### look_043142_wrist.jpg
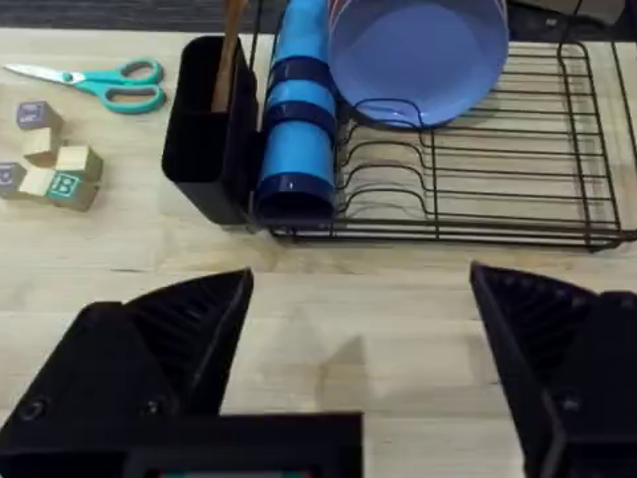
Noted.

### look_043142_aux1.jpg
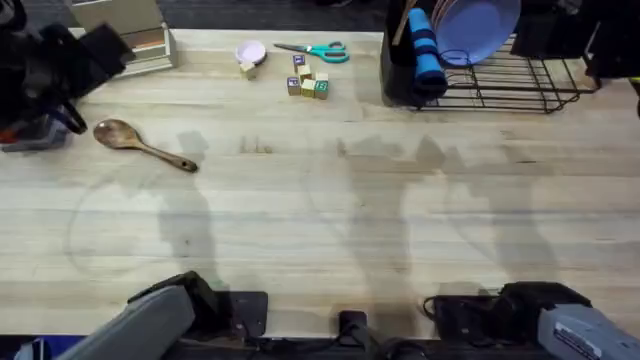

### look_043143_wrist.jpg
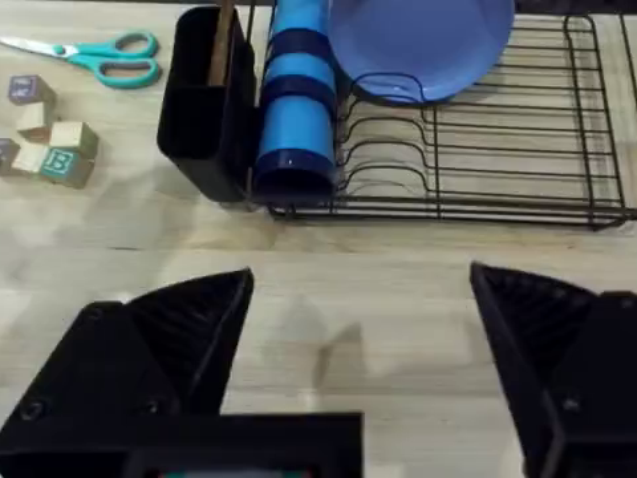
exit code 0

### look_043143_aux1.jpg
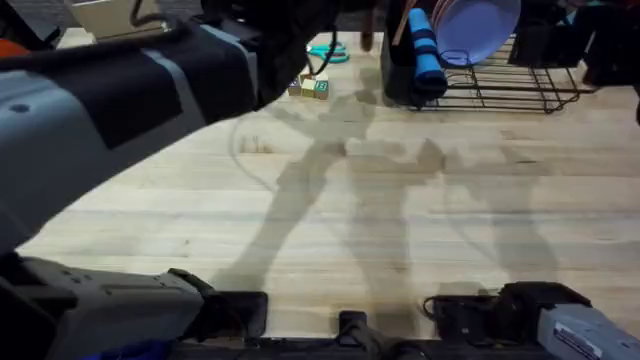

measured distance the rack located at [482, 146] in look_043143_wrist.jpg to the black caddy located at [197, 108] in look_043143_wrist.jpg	30.3 centimetres
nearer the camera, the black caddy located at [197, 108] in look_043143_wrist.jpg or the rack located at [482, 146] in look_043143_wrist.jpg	the black caddy
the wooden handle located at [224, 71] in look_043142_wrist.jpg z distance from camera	46.3 centimetres
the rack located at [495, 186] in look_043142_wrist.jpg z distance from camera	53.0 centimetres
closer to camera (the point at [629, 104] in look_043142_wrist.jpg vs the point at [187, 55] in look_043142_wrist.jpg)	the point at [187, 55] in look_043142_wrist.jpg
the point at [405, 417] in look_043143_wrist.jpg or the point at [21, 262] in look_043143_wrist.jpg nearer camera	the point at [405, 417] in look_043143_wrist.jpg
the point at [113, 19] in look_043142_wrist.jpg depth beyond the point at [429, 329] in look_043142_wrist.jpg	129.9 centimetres
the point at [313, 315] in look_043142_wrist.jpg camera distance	48.8 centimetres
